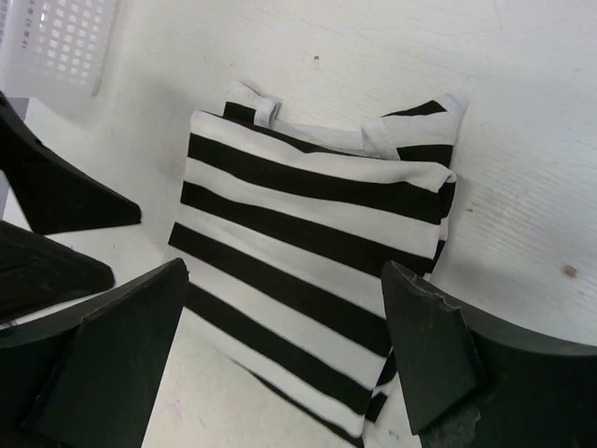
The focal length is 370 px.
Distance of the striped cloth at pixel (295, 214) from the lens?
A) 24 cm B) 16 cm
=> A)
